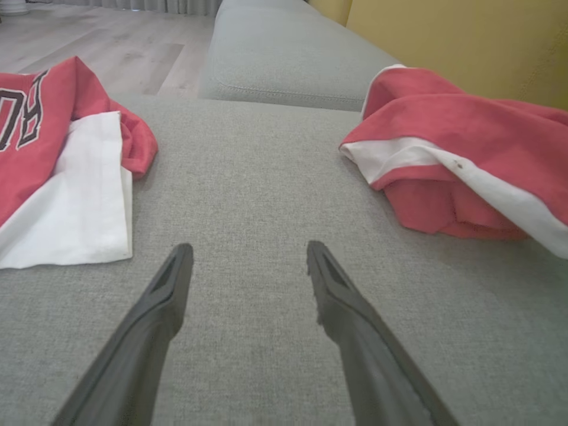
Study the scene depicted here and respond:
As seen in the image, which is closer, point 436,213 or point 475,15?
point 436,213

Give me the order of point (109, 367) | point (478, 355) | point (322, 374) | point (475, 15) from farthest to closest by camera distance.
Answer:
point (475, 15), point (478, 355), point (322, 374), point (109, 367)

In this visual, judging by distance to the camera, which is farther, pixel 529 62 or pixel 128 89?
pixel 128 89

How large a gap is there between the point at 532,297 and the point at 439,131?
4.98 inches

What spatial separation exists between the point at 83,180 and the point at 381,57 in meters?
0.845

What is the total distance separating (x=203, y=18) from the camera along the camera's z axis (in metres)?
2.925

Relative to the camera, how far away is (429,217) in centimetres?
22.3

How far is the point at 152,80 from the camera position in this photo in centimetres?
142.3

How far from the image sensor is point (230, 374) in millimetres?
136

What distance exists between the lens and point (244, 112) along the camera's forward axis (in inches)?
14.03

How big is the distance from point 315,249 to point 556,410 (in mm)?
173

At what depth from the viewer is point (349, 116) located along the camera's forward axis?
0.400 metres

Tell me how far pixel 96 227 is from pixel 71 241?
0.017 meters

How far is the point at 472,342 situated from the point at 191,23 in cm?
326.2

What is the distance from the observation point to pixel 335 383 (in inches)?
5.64

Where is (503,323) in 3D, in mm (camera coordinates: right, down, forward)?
(134, 68, 185)

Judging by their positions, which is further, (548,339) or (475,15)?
(475,15)

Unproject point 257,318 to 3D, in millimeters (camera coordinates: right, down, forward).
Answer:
(-15, 58, 157)

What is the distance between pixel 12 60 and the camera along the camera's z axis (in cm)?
137.6

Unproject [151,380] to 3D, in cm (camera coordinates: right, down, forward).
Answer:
(-3.1, 4.0, 6.3)

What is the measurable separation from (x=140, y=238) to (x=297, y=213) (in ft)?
0.370

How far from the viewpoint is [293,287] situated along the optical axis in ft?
0.574

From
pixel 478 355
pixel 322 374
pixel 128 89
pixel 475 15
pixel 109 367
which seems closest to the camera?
pixel 109 367
